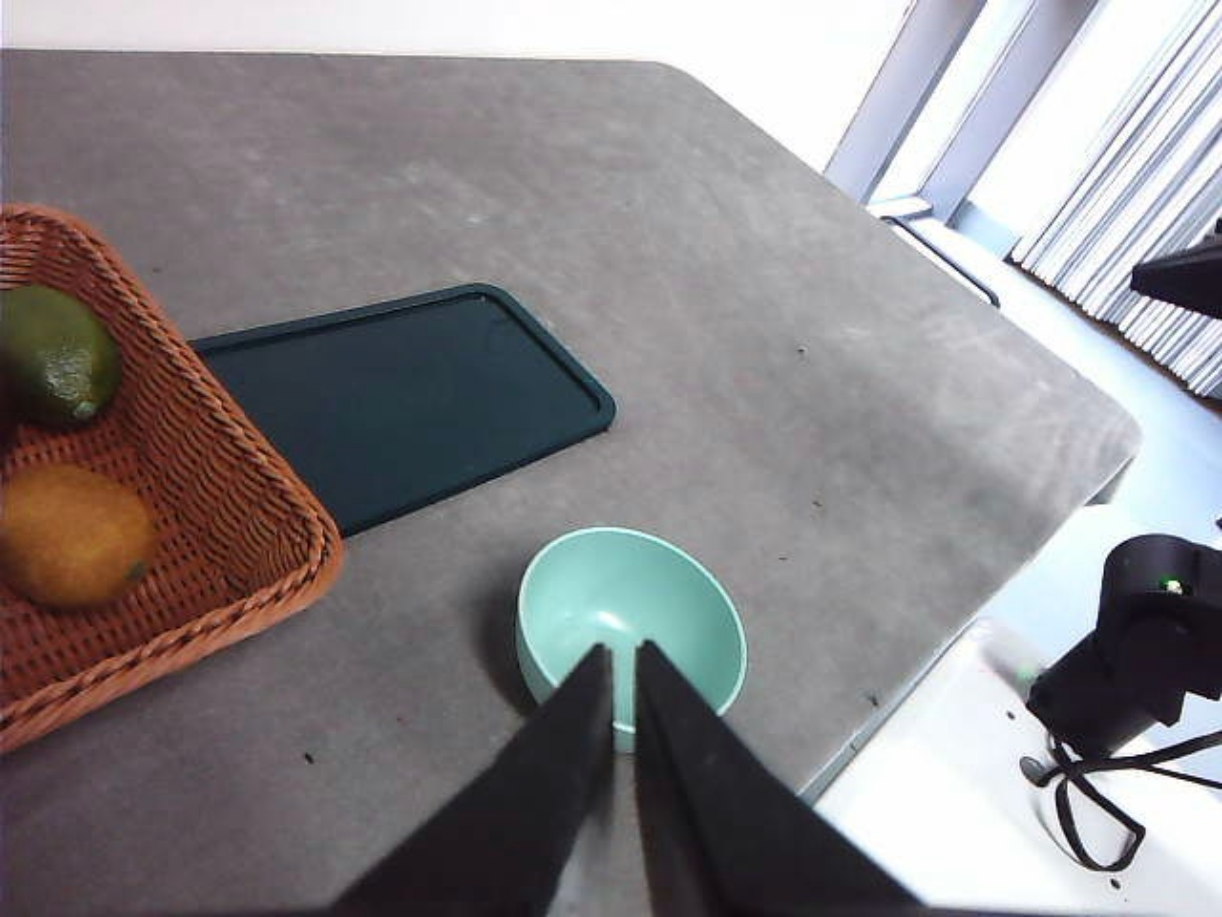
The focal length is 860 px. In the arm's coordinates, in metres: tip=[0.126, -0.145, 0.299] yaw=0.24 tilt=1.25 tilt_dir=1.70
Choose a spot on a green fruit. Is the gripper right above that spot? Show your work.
Green fruit: at (62, 363)
Where the gripper would land: below the picture
Error right in the picture ≈ -0.214 m
Error up in the picture ≈ 0.270 m
Picture right, in the arm's axes = (cos(yaw), sin(yaw)) = (cos(0.24), sin(0.24)) = (0.971, 0.238)
Picture up, in the arm's axes = (-sin(yaw), cos(yaw)) = (-0.238, 0.971)
Move = error right × picture right + error up × picture up = -0.214 × (0.971, 0.238) + 0.270 × (-0.238, 0.971) = (-0.272, 0.211) m
Target = tip + move = (0.126, -0.145) + (-0.272, 0.211) = (-0.146, 0.066) m
Distance to move = √((-0.272)² + 0.211²) = 0.344 m
Lined up (within 0.02 m)? 0.344 ≥ 0.02, so no
